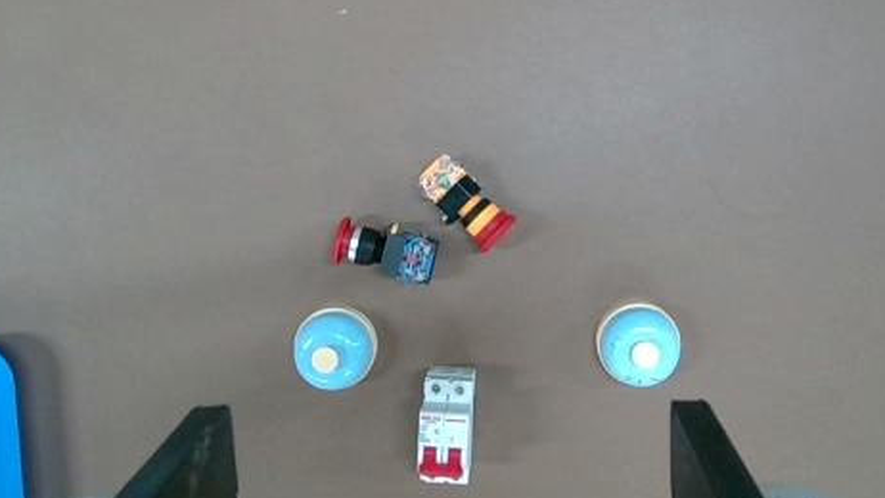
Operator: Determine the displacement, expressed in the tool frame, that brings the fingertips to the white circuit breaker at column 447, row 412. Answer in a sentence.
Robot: It's 24 millimeters left, 172 millimeters down and 348 millimeters forward in the gripper's frame.
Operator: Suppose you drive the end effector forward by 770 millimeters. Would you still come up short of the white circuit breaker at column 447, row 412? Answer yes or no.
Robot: no
